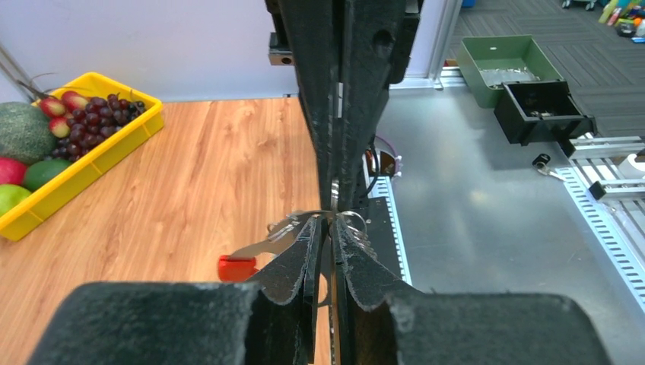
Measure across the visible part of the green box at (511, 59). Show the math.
Actual span ≈ 21.2 cm
Endpoints: (464, 78), (539, 48)
Apparent span = √((539 - 464)² + (78 - 48)²) = 81 px
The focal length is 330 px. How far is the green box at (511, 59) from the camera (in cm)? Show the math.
Distance = focal length × actual span / apparent span = 330 × 21.2 / 81 = 86.4 cm
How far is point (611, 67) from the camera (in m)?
2.345
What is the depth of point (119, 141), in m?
0.645
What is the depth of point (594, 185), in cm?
61.2
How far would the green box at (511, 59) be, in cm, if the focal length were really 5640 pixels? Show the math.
Distance = focal length × actual span / apparent span = 5640 × 21.2 / 81 = 1476.1 cm
